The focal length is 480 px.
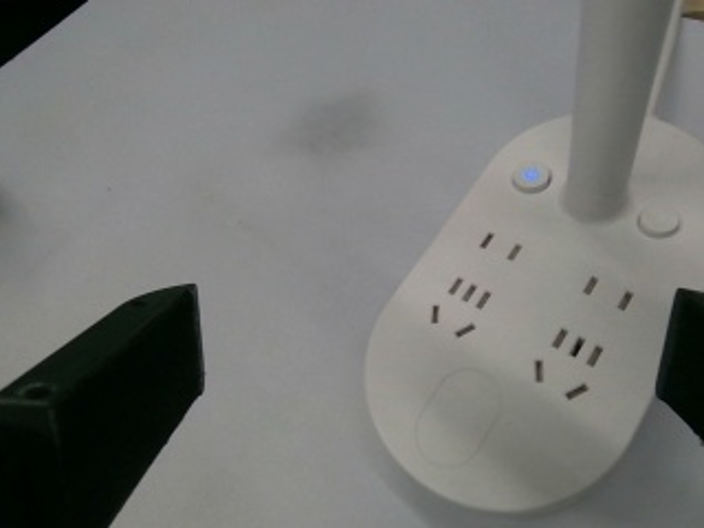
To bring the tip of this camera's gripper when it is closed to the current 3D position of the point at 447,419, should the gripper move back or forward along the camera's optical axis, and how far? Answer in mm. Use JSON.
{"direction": "forward", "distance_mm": 55}

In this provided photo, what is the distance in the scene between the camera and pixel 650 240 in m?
0.17

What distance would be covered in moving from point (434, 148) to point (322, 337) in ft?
0.41

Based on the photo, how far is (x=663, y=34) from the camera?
0.393 ft

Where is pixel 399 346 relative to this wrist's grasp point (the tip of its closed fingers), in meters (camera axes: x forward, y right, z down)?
(0.075, 0.003, 0.026)

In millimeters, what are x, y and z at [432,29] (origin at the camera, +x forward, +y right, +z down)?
(327, 56, -162)

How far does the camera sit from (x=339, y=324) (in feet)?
0.77

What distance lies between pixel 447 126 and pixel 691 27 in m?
0.14

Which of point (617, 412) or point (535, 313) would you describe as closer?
point (617, 412)

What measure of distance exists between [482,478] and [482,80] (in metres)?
0.23

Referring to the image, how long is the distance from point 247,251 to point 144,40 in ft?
0.97

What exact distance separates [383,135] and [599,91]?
166 millimetres

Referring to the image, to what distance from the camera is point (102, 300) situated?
29.7 centimetres

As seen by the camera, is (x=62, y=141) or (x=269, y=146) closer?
(x=269, y=146)

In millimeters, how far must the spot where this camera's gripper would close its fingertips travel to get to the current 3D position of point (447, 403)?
74

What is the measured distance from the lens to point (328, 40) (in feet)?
1.18

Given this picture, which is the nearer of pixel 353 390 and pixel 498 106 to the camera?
pixel 353 390

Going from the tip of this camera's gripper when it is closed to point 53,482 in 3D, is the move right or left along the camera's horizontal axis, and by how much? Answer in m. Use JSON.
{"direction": "left", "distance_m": 0.052}

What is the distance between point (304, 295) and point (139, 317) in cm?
17.2

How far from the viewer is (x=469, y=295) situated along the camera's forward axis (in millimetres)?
187

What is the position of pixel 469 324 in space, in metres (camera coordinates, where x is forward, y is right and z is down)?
(0.181, 0.045, 0.023)

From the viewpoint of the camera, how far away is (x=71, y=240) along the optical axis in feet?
1.10

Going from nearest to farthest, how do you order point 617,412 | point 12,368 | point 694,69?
point 617,412 → point 694,69 → point 12,368

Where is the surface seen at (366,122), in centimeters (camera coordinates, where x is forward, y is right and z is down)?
(30.2, 1.0, -8.9)

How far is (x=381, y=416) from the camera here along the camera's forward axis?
17.5 cm

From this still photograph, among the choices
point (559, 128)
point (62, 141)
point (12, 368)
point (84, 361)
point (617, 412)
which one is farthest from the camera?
point (62, 141)

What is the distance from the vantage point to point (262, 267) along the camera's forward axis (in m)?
0.27
